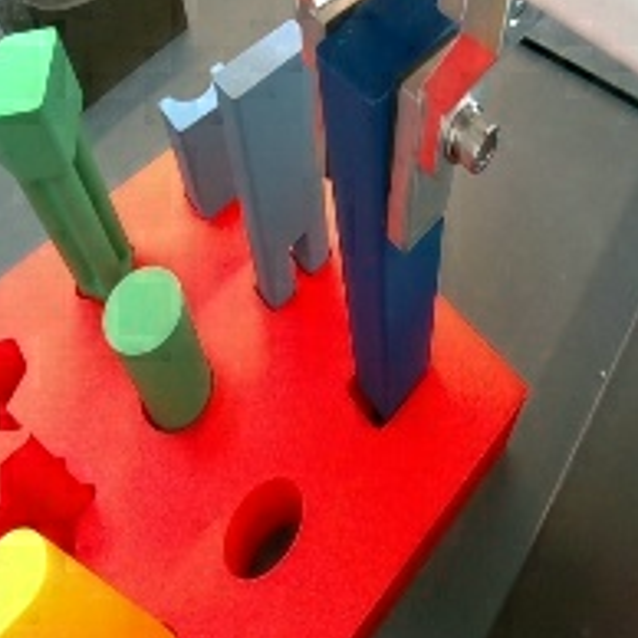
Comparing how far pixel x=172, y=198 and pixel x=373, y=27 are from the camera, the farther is pixel x=172, y=198.
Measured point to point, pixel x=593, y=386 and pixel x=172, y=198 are 10 in apart.
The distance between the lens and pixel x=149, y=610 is 8 in.
